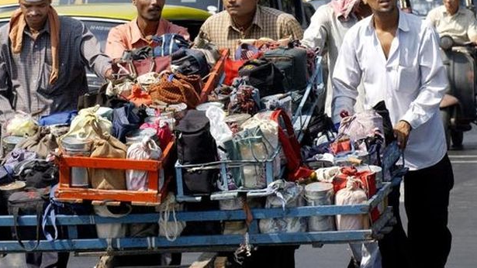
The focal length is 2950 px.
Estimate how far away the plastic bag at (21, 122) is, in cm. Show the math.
Edge pixels: (5, 127), (37, 127)
Physical size ≈ 17.7 cm
Apparent size = 37 − 5 = 32 px
Depth = focal length × physical size / apparent size = 2950 × 17.7 / 32 = 1631.7 cm
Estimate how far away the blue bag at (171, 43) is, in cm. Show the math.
Edge pixels: (152, 49), (190, 43)
Physical size ≈ 21.2 cm
Apparent size = √((190 − 152)² + (49 − 43)²) = 38 px
Depth = focal length × physical size / apparent size = 2950 × 21.2 / 38 = 1645.8 cm
